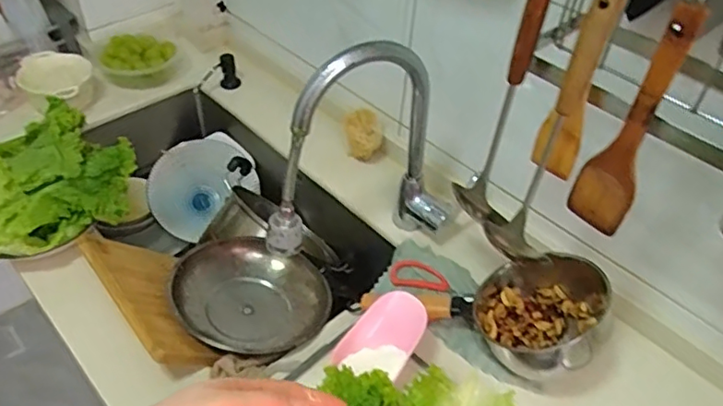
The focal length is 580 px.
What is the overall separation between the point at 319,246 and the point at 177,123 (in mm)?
394

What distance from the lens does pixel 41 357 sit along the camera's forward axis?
182.2cm

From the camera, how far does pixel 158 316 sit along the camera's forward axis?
2.433 feet

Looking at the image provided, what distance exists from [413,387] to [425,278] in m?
0.203

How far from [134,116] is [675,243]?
97.9 cm

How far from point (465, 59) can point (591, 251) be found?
339 mm

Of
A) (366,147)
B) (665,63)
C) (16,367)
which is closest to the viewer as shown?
(665,63)

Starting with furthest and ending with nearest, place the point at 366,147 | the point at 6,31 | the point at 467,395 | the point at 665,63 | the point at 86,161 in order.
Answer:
the point at 6,31, the point at 366,147, the point at 86,161, the point at 467,395, the point at 665,63

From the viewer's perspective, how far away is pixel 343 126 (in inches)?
39.72

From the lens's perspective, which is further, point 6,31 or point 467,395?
point 6,31

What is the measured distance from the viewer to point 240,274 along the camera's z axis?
0.861 metres

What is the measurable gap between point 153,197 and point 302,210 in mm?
287

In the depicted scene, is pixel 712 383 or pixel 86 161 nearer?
pixel 712 383

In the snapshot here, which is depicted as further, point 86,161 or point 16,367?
point 16,367

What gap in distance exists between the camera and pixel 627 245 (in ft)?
2.434

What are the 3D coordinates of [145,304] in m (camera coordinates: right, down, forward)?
(-0.281, 0.133, 0.748)

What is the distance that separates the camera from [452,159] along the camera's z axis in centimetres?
93.4

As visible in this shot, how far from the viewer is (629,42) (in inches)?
22.36

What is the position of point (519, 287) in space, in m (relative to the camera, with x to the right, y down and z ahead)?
(0.222, 0.118, 0.807)

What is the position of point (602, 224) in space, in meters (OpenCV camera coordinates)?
(0.245, 0.022, 0.585)

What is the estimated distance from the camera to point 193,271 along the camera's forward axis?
32.68 inches

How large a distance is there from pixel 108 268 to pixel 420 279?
0.435 meters

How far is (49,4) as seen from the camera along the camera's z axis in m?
1.139
